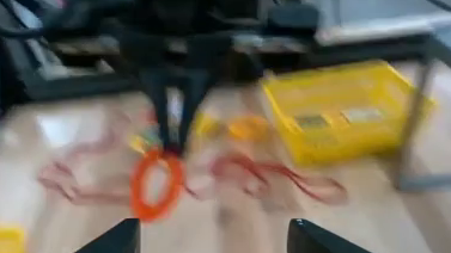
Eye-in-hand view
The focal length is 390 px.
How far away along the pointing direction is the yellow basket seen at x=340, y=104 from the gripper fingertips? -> Measured along the approach axis, the fingertips are short of the yellow basket seen at x=340, y=104 by 391 mm.
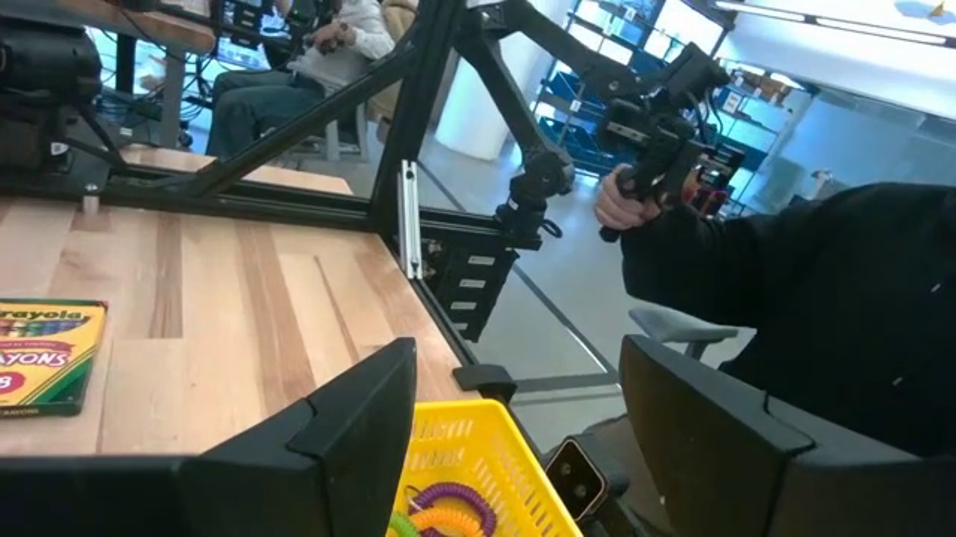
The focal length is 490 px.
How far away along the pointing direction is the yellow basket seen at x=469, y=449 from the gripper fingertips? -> Measured along the approach axis, the fingertips are short of the yellow basket seen at x=469, y=449 by 185 mm.
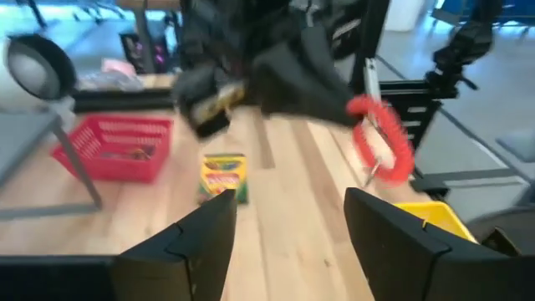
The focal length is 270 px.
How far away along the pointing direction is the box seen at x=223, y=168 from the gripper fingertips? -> Measured along the approach axis, the fingertips are short of the box seen at x=223, y=168 by 314 mm.
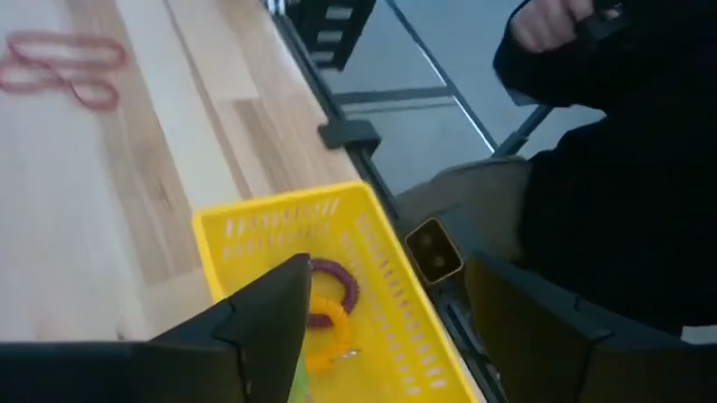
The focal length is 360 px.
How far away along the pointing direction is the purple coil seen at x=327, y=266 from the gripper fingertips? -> Measured along the approach axis, the fingertips are short of the purple coil seen at x=327, y=266 by 128 mm.
